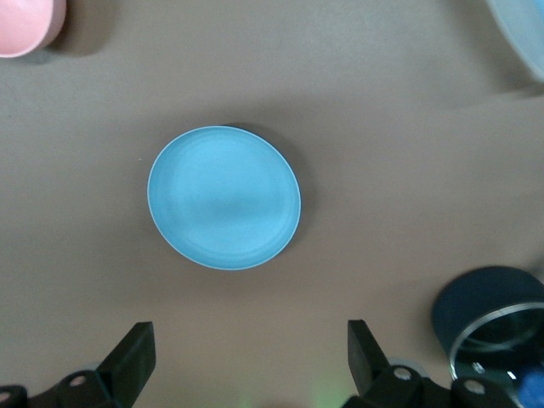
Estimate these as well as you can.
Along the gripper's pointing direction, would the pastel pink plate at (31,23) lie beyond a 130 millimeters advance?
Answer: yes
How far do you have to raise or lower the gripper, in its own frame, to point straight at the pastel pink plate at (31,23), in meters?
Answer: 0.243 meters up
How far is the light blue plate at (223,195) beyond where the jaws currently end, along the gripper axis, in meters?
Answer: about 0.287 meters
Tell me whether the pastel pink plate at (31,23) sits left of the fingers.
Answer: yes
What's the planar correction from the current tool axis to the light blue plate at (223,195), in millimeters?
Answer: 54 millimeters to the left, 41 millimeters up
